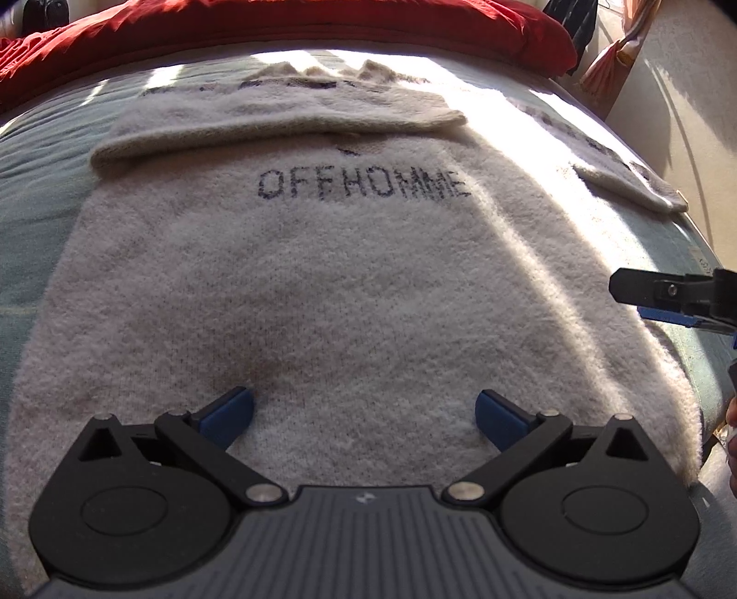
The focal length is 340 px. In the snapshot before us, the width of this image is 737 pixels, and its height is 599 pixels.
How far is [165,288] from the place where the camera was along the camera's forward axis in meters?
0.159

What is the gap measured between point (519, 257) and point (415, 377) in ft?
0.396

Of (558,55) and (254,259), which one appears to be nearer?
(254,259)

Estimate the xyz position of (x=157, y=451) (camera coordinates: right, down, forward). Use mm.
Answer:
(-59, 40, 79)

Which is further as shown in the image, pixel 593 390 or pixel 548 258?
pixel 548 258

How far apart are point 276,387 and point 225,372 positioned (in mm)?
24

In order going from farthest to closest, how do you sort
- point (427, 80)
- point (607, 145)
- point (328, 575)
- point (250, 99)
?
point (607, 145), point (427, 80), point (250, 99), point (328, 575)

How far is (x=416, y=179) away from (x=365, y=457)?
0.646 ft

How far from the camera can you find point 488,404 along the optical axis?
126 millimetres

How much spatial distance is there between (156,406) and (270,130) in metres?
0.220

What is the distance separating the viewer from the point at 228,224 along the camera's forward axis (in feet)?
0.624

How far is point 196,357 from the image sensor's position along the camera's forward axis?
14.3 cm

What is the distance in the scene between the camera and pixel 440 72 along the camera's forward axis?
47.4 cm

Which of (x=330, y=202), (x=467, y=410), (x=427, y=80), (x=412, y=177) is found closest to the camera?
(x=467, y=410)

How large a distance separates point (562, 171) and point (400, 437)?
0.303m

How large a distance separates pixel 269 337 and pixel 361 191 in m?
0.125

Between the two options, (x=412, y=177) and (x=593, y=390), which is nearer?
(x=593, y=390)

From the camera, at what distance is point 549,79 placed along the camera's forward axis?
0.731 metres

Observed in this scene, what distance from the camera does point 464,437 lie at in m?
0.142

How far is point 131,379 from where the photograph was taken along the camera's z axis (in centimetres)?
13.0

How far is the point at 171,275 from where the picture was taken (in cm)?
16.4

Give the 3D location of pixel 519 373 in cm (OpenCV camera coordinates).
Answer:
(8.1, 3.2, 16.5)

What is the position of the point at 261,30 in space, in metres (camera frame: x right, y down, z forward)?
(-0.212, -0.575, 0.503)
